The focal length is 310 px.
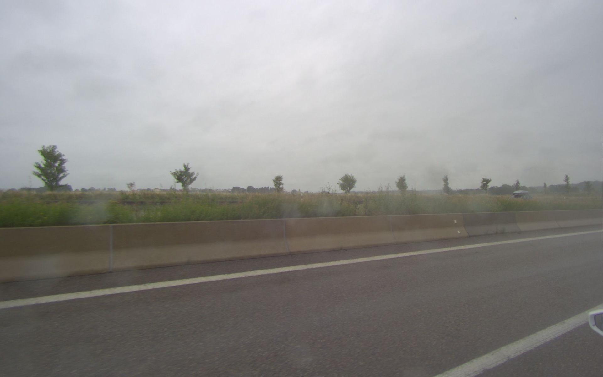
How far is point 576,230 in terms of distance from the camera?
12.7 meters

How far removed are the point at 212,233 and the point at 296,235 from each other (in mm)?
2061

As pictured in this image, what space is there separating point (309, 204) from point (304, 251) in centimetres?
141

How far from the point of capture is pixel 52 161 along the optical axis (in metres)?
25.4

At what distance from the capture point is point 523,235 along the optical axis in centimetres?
1069

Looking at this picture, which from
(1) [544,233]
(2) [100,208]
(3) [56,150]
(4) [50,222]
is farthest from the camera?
(3) [56,150]

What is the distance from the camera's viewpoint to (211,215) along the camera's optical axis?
685cm

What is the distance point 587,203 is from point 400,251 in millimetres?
17508

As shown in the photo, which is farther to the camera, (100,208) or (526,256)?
(526,256)

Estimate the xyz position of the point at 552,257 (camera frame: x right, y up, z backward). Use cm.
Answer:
(596, -152, -740)

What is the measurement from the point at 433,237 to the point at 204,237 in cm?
704

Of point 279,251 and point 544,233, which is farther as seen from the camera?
point 544,233

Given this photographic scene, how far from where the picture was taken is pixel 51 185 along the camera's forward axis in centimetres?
2510

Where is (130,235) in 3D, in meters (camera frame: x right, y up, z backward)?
(-3.18, -0.79, -5.68)

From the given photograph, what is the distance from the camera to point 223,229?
664cm

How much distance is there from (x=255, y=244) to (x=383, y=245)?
3543mm

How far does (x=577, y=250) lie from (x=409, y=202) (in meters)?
4.63

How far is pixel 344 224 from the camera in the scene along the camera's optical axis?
27.1 feet

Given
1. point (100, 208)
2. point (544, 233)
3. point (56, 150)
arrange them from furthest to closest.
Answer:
point (56, 150) > point (544, 233) > point (100, 208)

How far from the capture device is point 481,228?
11222 mm

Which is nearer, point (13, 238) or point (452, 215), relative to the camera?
point (13, 238)

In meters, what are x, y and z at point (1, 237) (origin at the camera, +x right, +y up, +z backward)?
(-4.75, -0.71, -4.86)

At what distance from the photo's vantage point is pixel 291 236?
740 centimetres
